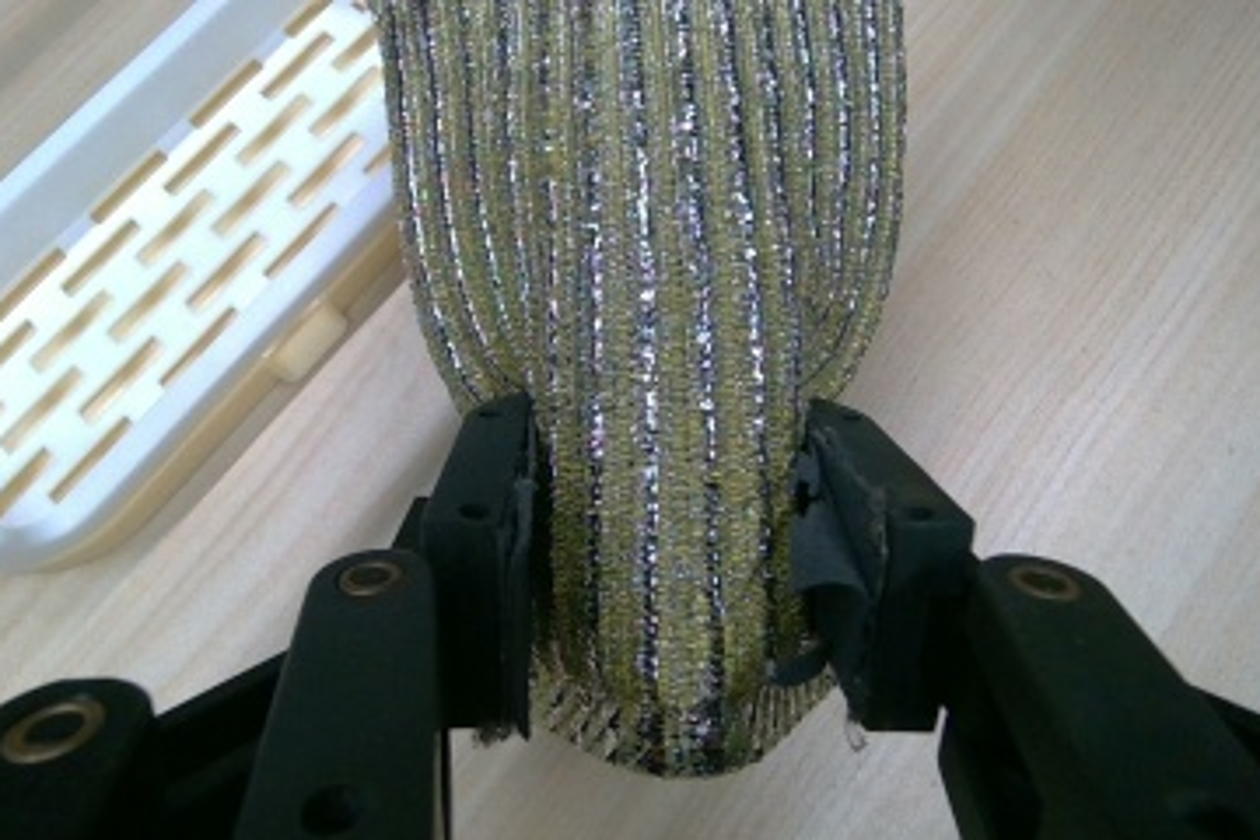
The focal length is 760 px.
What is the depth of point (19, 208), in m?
0.163
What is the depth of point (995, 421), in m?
0.156
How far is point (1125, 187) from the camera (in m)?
0.169
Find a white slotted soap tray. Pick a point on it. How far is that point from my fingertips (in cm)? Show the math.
Where the fingertips would meet: at (667, 463), depth ≈ 11.2 cm
White slotted soap tray: at (138, 288), depth ≈ 16.7 cm
Ahead = object depth − fingertip depth = 16.7 − 11.2 = 5.5 cm
Right of the fingertips ≈ -11.2 cm
Down from the fingertips ≈ -3.6 cm
Distance = √(ahead² + right² + down²) = √(5.5² + (-11.2)² + (-3.6)²) = 13.0 cm
